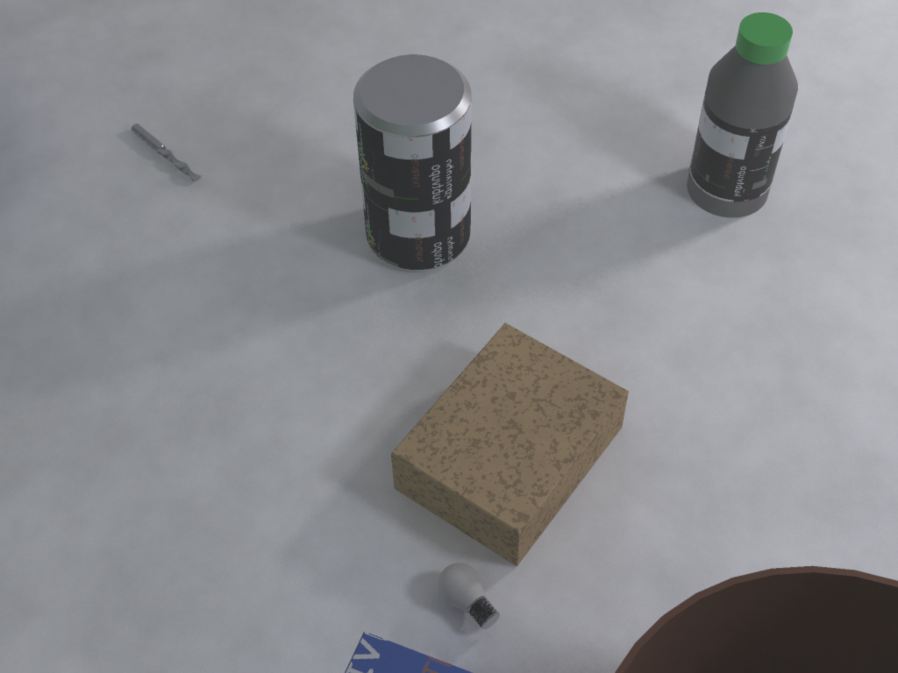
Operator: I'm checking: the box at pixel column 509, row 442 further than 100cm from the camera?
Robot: no
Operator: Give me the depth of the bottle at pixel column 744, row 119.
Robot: It's 73.0cm away.
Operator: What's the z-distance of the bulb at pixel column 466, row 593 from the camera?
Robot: Its depth is about 62.2cm.
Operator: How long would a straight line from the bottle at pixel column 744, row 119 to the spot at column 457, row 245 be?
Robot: It's about 18.6cm.
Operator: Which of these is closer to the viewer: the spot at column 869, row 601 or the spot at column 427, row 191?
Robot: The spot at column 869, row 601, it seems.
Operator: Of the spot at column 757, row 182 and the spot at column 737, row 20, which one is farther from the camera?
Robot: the spot at column 737, row 20
